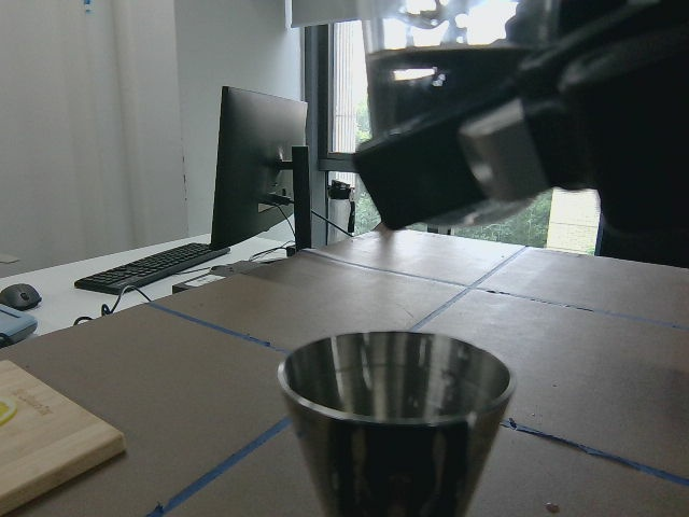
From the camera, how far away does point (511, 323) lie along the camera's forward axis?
75.4 cm

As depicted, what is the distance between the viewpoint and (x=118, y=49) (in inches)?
93.11

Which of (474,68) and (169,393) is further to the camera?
(169,393)

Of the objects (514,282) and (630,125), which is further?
(514,282)

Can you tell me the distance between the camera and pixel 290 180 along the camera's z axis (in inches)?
52.30

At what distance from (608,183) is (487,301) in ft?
2.595

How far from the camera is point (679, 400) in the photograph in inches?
21.40

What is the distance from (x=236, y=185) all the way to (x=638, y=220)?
987mm

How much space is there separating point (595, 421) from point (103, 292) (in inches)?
41.29

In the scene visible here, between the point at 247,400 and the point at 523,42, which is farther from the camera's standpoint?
the point at 247,400

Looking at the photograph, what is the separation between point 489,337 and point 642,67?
657mm

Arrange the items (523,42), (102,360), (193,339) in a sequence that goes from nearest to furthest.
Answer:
(523,42)
(102,360)
(193,339)

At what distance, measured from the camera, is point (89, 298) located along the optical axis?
3.666ft

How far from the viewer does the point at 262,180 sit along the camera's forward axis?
1.143m

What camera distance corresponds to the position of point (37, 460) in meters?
0.402

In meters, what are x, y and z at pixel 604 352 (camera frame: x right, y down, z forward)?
(0.341, 0.120, 0.658)

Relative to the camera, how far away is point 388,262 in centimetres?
108.1

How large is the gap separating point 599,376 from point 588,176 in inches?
23.14

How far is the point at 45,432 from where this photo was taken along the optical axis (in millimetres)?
439

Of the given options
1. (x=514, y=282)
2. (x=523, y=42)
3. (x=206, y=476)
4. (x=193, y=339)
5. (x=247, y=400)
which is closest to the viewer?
(x=523, y=42)

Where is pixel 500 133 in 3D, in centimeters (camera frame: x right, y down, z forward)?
(3.1, -2.5, 9.9)

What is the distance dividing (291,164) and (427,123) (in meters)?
1.141

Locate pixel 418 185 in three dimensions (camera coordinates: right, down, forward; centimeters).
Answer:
(1.7, -1.8, 11.6)
